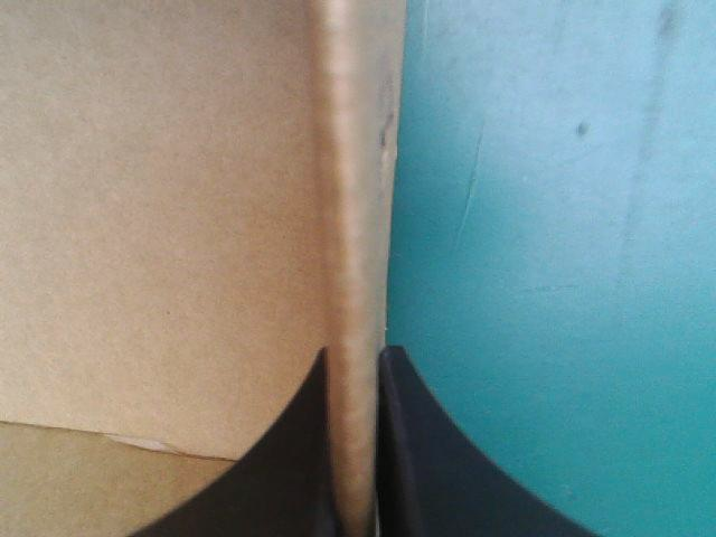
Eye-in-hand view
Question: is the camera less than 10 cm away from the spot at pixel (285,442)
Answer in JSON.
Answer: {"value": true}

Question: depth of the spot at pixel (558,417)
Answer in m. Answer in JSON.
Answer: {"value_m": 0.214}

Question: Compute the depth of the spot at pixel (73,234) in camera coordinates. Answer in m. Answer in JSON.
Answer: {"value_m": 0.190}

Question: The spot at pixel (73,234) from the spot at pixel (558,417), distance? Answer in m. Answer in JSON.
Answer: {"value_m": 0.189}

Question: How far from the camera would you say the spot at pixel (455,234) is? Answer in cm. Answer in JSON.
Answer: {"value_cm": 19.8}

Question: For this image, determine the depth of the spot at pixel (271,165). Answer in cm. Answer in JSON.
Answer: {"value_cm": 17.4}

